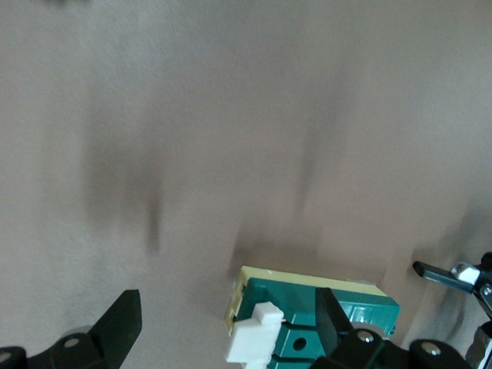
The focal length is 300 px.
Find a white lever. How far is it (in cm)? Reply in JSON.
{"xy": [257, 336], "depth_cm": 16.3}
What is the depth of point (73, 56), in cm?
14.6
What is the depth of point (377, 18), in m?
0.189
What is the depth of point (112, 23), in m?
0.148
